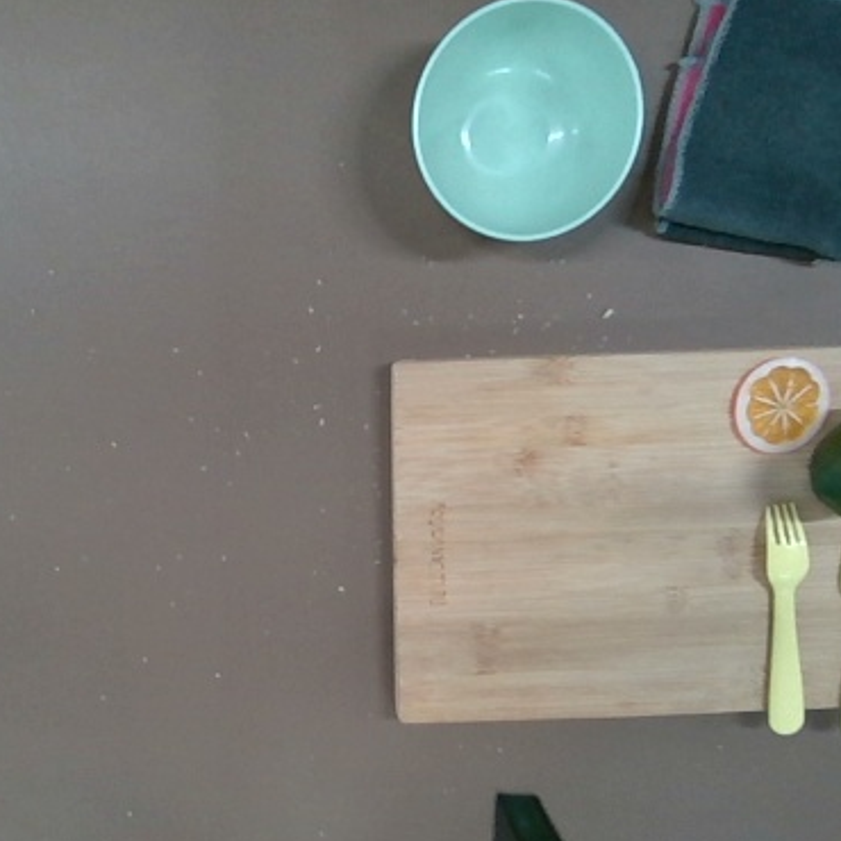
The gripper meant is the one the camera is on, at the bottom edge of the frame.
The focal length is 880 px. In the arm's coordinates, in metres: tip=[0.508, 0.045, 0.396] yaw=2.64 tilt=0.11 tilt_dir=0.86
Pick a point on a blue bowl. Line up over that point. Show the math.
Blue bowl: pixel (530, 94)
Where the gripper would land: (291, 449)
Error right in the picture ≈ 0.136 m
Error up in the picture ≈ 0.203 m
Picture right, in the arm's axes = (cos(yaw), sin(yaw)) = (cos(2.64), sin(2.64)) = (-0.877, 0.481)
Picture up, in the arm's axes = (-sin(yaw), cos(yaw)) = (-0.481, -0.877)
Move = error right × picture right + error up × picture up = 0.136 × (-0.877, 0.481) + 0.203 × (-0.481, -0.877) = (-0.217, -0.113) m
Target = tip + move = (0.508, 0.045) + (-0.217, -0.113) = (0.291, -0.068) m
Distance to move = √((-0.217)² + (-0.113)²) = 0.245 m
Lined up before moving (within 0.02 m)? 0.245 ≥ 0.02, so no
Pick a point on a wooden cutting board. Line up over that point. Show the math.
Wooden cutting board: pixel (580, 501)
Where the gripper would land: (291, 449)
Error right in the picture ≈ 0.179 m
Error up in the picture ≈ -0.032 m
Picture right, in the arm's axes = (cos(yaw), sin(yaw)) = (cos(2.64), sin(2.64)) = (-0.877, 0.481)
Picture up, in the arm's axes = (-sin(yaw), cos(yaw)) = (-0.481, -0.877)
Move = error right × picture right + error up × picture up = 0.179 × (-0.877, 0.481) + (-0.032) × (-0.481, -0.877) = (-0.142, 0.114) m
Target = tip + move = (0.508, 0.045) + (-0.142, 0.114) = (0.366, 0.159) m
Distance to move = √((-0.142)² + 0.114²) = 0.182 m
Lined up before moving (within 0.02 m)? 0.182 ≥ 0.02, so no
